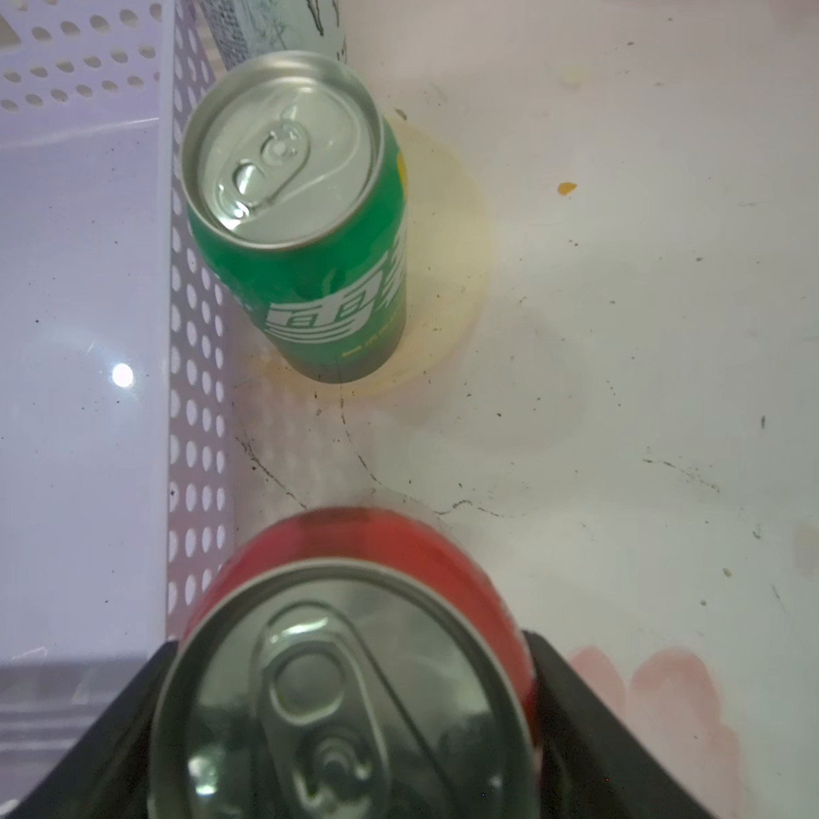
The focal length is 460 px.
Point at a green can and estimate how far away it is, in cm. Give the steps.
Location: (293, 163)
Opposite edges: (195, 238), (405, 199)
Apparent size = √((405 − 195)² + (238 − 199)²) = 214 px
Real size ≈ 5.7 cm
Depth = focal length × real size ÷ apparent size = 460 × 5.7 ÷ 214 = 12.3 cm
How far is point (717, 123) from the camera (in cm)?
22.8
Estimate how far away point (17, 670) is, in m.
0.212
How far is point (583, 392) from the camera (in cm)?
20.9
